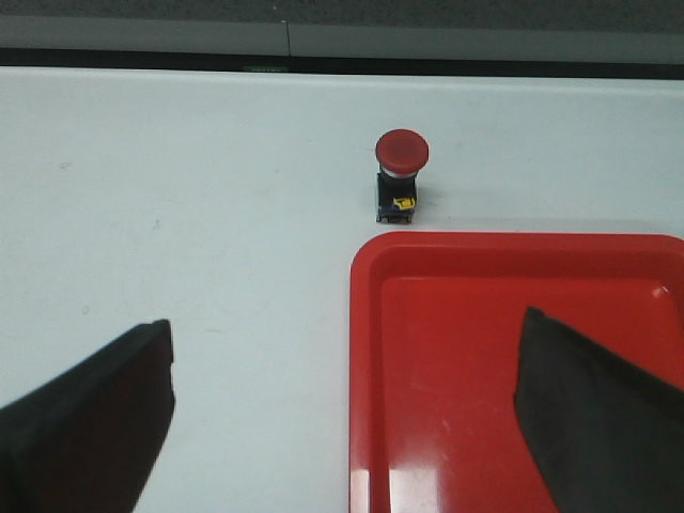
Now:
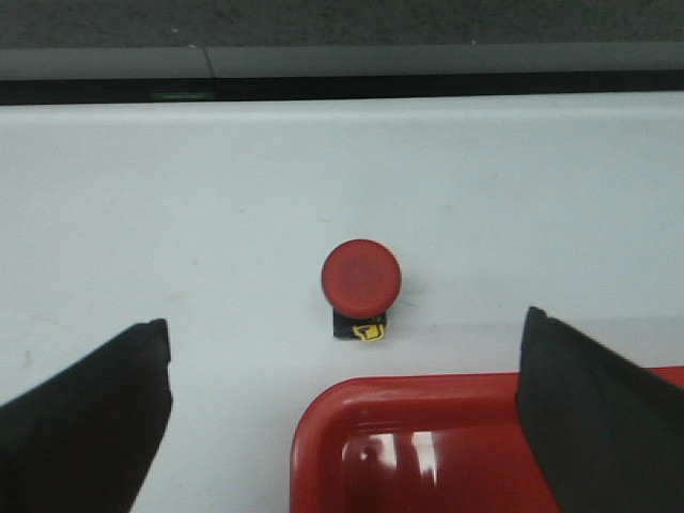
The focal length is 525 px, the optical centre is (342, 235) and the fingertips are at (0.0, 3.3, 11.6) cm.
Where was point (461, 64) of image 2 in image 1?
[468, 47]
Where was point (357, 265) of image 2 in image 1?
[400, 142]
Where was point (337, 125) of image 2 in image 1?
[378, 90]
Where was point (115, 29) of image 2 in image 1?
[234, 5]
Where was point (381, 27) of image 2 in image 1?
[414, 10]
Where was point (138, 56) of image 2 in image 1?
[243, 30]
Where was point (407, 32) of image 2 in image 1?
[432, 15]
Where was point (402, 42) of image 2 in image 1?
[428, 24]
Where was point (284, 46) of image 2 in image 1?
[346, 25]
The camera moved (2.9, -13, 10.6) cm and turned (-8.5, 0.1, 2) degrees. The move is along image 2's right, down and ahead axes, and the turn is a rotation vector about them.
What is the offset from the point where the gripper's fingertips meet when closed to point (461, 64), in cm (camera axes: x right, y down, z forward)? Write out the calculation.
In image 1: (468, 47)
Lens distortion: small
Corrected for the turn = (468, 47) rotated by (8.5, -0.1, -2) degrees = (467, -51)
Parallax in y = -51 − 64 = -115 px
Pixels from centre = -51 − 235 = -286 px
Depth = (focal length × move down − pixels from centre × move ahead) ÷ parallax = (525 × (-13) − (-286) × 10.6) ÷ (-115) = (-6825 − (-3031.6)) ÷ (-115) = -3793.4 ÷ (-115) = 33.0 cm
Right of the camera ≈ 7.4 cm
Down from the camera ≈ -10.6 cm
From the fingertips = (right, down, depth) − fingertips = (7.4, -10.6, 33.0) − (0.0, 3.3, 11.6) = (7.4, -13.9, 21.4) cm
Would closing now pinch that exact spot? no
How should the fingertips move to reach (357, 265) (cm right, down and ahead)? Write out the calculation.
In image 1: (400, 142)
Lens distortion: small
Corrected for the turn = (400, 142) rotated by (8.5, -0.1, -2) degrees = (397, 57)
Parallax in y = 57 − 265 = -208 px
Pixels from centre = 57 − 235 = -178 px
Depth = (focal length × move down − pixels from centre × move ahead) ÷ parallax = (525 × (-13) − (-178) × 10.6) ÷ (-208) = (-6825 − (-1886.8)) ÷ (-208) = -4938.2 ÷ (-208) = 23.7 cm
Right of the camera = (x − centre x) × depth ÷ focal length = (357 − 342) × 23.7 ÷ 525 = 0.7 cm
Down from the camera = (y − centre y) × depth ÷ focal length = (265 − 235) × 23.7 ÷ 525 = 1.4 cm
From the fingertips = (right, down, depth) − fingertips = (0.7, 1.4, 23.7) − (0.0, 3.3, 11.6) = (0.7, -1.9, 12.1) cm
Would closing now pinch that exact spot? no
